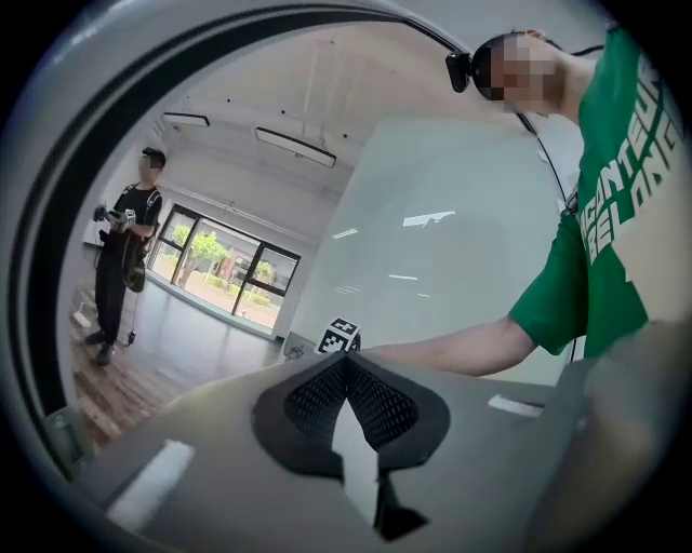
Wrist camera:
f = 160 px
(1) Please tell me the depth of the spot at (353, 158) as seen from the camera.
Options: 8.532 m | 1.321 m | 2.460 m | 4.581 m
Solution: 2.460 m
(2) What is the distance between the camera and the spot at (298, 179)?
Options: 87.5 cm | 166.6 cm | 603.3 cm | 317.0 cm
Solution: 317.0 cm
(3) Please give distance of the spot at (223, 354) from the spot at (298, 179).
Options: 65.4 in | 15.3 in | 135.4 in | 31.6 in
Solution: 135.4 in
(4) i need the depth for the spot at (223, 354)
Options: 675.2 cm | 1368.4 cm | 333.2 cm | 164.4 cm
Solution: 164.4 cm
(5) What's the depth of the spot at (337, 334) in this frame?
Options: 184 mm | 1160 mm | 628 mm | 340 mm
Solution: 340 mm
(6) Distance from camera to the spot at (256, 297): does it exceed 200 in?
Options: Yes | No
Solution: No
